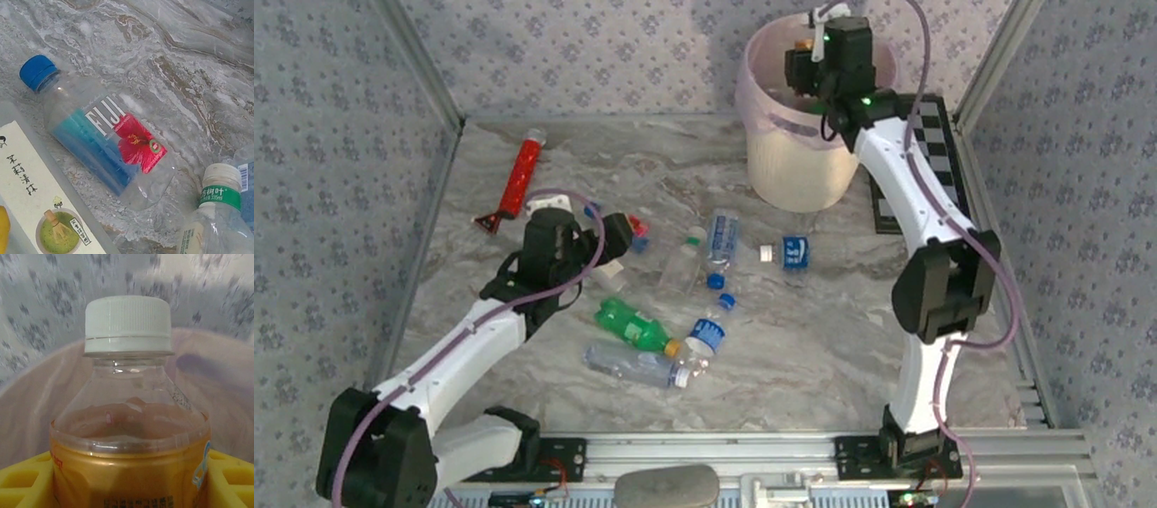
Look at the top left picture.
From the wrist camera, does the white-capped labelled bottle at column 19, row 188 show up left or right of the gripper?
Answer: Left, judging by the image.
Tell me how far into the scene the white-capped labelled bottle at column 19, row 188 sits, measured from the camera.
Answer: 6.6 in.
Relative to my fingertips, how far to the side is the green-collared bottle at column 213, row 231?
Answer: Roughly 2.6 in right.
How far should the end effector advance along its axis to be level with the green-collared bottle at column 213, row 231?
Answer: The green-collared bottle at column 213, row 231: 3.9 in.
